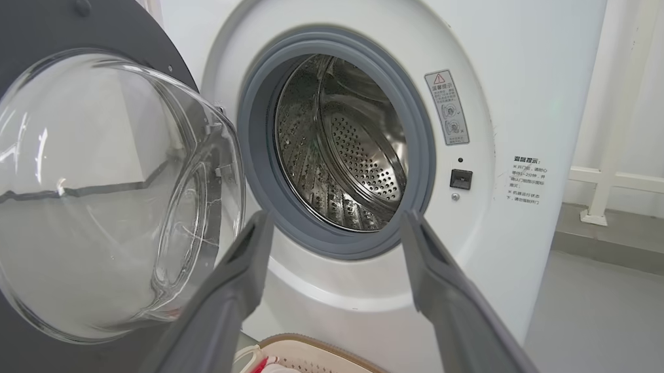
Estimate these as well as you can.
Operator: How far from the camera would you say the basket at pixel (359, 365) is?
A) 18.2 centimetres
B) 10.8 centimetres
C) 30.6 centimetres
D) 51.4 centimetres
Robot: D) 51.4 centimetres
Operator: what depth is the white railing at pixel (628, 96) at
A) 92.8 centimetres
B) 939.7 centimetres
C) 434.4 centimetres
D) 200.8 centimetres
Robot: A) 92.8 centimetres
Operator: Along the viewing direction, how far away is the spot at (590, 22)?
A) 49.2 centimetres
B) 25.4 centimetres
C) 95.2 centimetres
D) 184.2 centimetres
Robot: B) 25.4 centimetres
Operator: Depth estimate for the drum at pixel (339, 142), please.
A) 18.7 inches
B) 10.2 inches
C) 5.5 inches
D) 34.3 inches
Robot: D) 34.3 inches
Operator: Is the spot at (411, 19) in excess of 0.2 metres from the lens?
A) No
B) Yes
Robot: B) Yes
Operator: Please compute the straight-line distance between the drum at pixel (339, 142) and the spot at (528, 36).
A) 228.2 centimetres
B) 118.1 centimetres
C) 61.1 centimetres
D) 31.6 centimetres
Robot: C) 61.1 centimetres
